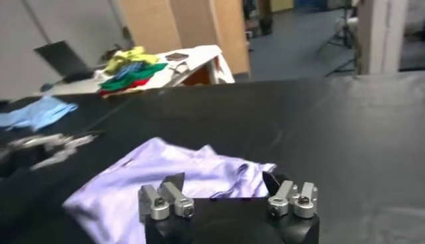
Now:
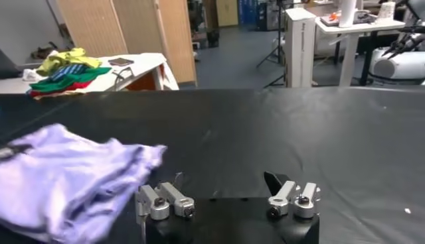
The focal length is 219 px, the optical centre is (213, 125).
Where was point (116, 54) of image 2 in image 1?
[172, 49]
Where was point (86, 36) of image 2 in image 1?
[145, 34]
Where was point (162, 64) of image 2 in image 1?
[217, 56]
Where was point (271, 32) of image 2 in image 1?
[335, 10]
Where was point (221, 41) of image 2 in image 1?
[275, 27]
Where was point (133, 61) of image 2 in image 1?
[188, 56]
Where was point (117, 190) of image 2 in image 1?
hidden
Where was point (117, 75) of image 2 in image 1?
[173, 70]
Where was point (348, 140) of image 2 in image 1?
out of view
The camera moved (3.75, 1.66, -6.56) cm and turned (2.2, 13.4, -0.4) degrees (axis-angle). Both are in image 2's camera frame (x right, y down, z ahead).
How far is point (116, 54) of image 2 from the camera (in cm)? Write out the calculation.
Same point in image 1: (172, 49)
Lens distortion: small
With the camera's turn undone = (172, 49) rotated by (-2.2, -13.4, 0.4) degrees = (117, 53)
Shift in x = 117 - 116 = 1 px, too small to triangulate
Estimated depth ≈ 238.5 cm
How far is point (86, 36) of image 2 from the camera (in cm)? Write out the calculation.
Same point in image 1: (145, 34)
Lens distortion: small
With the camera's turn undone = (145, 34) rotated by (-2.2, -13.4, 0.4) degrees = (86, 34)
Shift in y = 34 - 36 = -2 px, too small to triangulate
Estimated depth ≈ 221.3 cm
